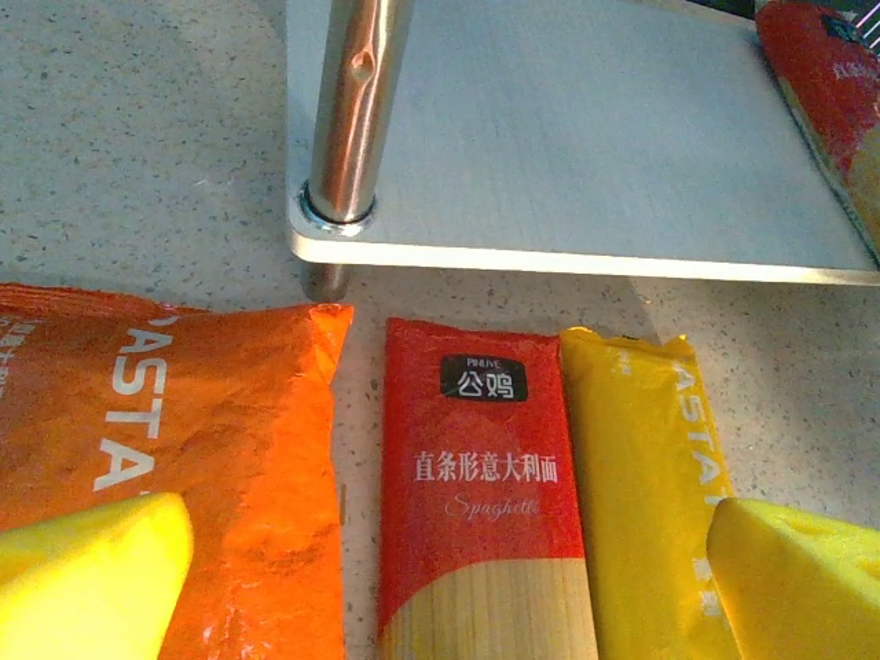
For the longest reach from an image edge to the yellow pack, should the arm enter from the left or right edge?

Left

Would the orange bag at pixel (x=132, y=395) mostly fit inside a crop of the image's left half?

Yes

